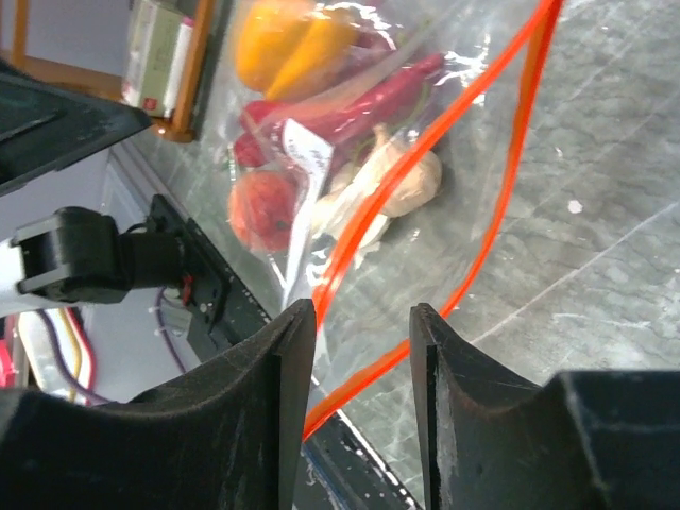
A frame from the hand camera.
Taking depth into account, the spot at column 98, row 113 and the spot at column 481, row 194 are 8.8 in apart.
Of the spot at column 481, row 194 and the spot at column 192, row 180, the lower depth value goes to the spot at column 481, row 194.
Of the spot at column 223, row 411 and the spot at column 98, row 113, the one sitting further away is the spot at column 98, row 113.
